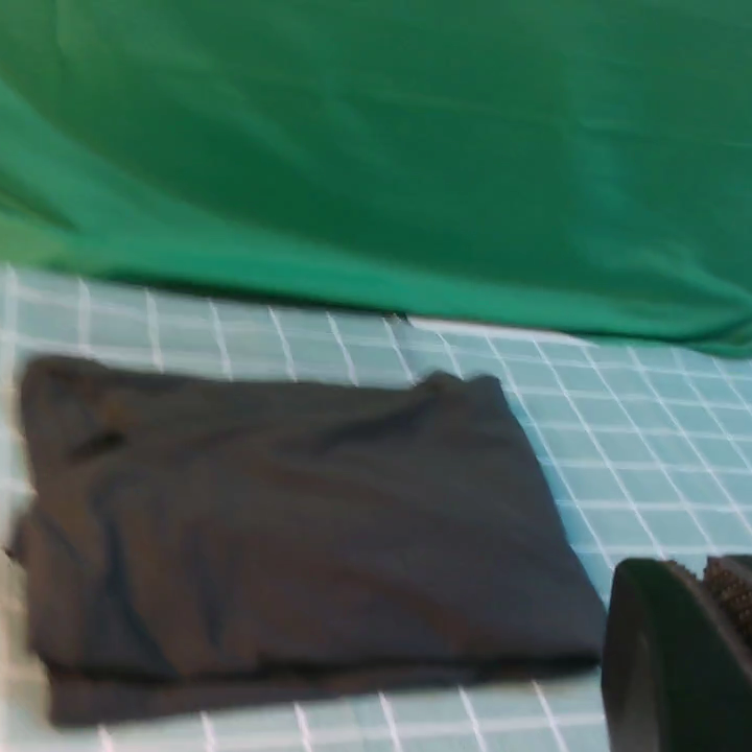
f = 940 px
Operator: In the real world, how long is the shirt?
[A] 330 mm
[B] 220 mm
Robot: A
